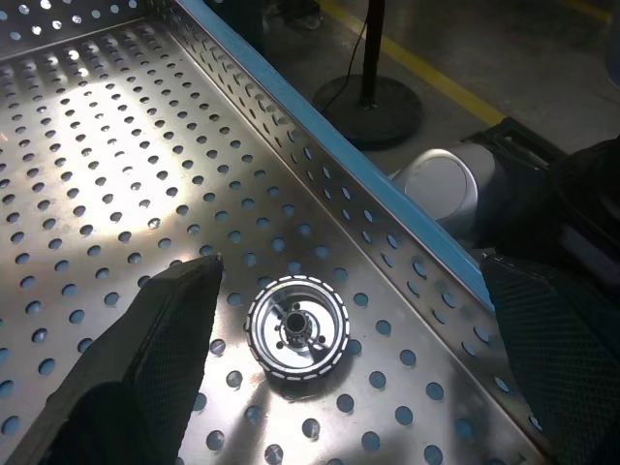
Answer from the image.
The range offset of point column 212, row 19 beyond point column 313, row 436 is 11 cm.
The range offset of point column 49, row 272 beyond point column 577, row 319 is 11 cm.
The range offset of point column 70, row 175 beyond point column 193, row 381 is 13 cm.
By my estimate, point column 81, row 175 is 21 cm from the camera.
